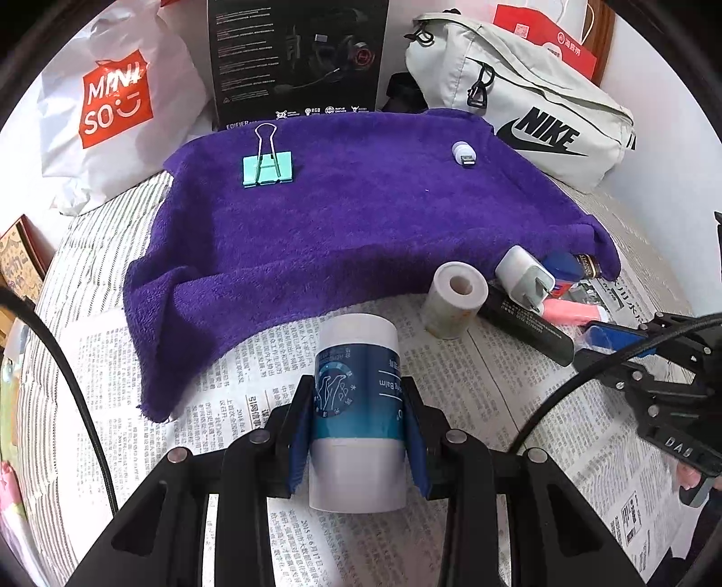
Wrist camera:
### What's the range from the camera to the green binder clip at [267, 168] (inches)?
About 7.8 inches.

### Along the optical axis, what's the offset from the purple towel at [361, 216] to the white Nike bag at [532, 108] (inches)?
About 1.3 inches.

### Where along the depth axis is the small white USB stick at [464, 153], counting from the camera (inches)?
About 9.4 inches.

### Distance from camera to point [298, 309] minus distance to the blue label at [358, 391]: what is it (inches)?
About 1.8 inches.

### Find the difference in distance from the camera, point [522, 208] versus point [361, 441]. Give it in inches.
About 5.4 inches.

### From the viewpoint of this shot, is point [189, 319] under 2 inches away?
No.

